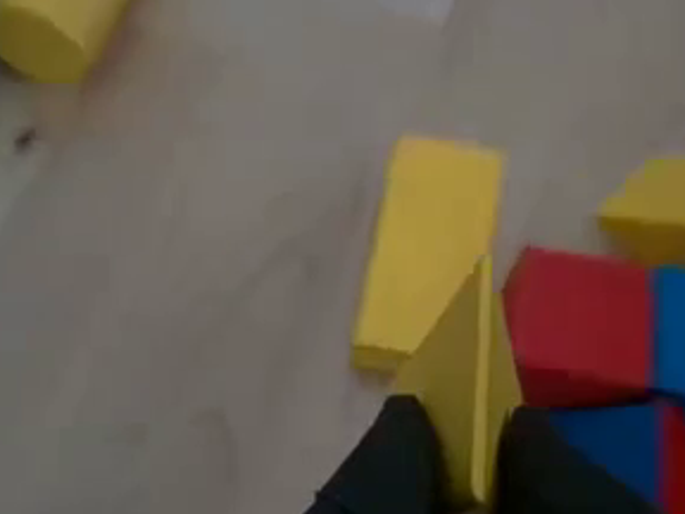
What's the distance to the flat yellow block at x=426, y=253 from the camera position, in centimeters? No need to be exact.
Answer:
Its depth is about 19 cm.
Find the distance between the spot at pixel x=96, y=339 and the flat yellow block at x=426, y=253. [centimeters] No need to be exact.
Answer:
About 8 cm, straight-line.
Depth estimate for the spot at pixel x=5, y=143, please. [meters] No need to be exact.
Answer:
It's 0.22 m away.
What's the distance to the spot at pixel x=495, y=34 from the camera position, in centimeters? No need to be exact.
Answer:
It's about 24 cm away.
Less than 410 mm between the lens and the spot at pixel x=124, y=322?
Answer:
Yep
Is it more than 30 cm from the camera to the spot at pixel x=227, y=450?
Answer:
Nope
